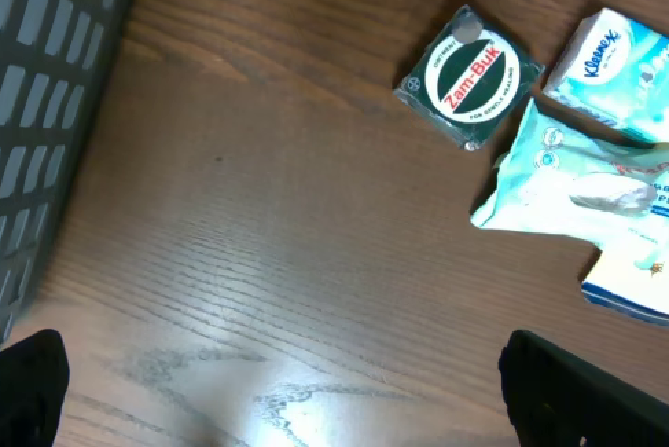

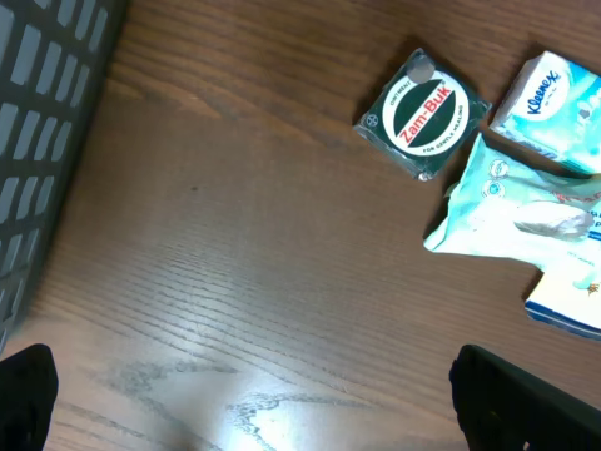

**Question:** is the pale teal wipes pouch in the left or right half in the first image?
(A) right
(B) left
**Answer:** A

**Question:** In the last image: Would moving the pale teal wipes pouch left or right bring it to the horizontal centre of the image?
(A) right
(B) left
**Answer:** B

